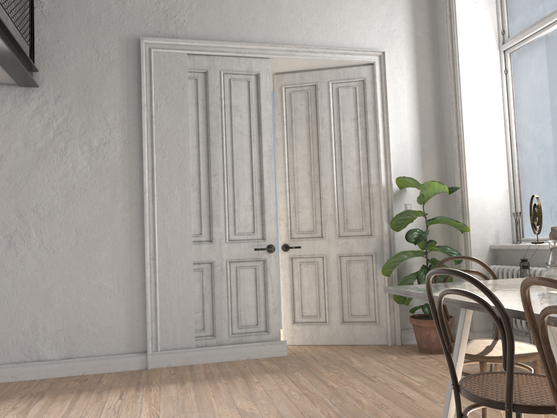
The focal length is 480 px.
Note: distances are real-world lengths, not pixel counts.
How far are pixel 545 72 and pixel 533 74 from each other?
0.48ft

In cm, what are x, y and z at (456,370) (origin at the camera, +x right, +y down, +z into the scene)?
(82, 73, 223)

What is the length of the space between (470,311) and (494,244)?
8.85ft

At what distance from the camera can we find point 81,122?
4201mm

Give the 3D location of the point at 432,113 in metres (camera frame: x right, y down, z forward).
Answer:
(1.60, -1.03, 4.99)

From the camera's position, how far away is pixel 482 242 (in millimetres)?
4603

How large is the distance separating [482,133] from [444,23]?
4.01 ft

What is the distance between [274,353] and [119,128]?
8.06ft

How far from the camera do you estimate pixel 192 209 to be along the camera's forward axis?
440 centimetres

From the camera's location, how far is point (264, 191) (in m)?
4.54

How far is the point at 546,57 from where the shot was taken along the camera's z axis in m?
4.27

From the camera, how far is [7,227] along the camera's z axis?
13.2 ft

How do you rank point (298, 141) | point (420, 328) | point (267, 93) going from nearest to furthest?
point (420, 328)
point (267, 93)
point (298, 141)

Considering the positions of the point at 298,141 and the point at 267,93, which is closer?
the point at 267,93

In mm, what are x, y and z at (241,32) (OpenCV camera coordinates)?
(-349, -1718, 4586)

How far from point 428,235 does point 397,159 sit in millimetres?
832

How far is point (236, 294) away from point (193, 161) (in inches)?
50.4

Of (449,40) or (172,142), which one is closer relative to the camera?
(172,142)

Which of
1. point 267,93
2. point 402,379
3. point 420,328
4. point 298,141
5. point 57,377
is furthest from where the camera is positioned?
point 298,141

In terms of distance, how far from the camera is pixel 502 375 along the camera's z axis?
6.61 ft

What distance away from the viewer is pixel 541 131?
14.3 feet

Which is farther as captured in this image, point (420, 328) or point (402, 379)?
point (420, 328)

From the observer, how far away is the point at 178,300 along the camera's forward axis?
4282 millimetres
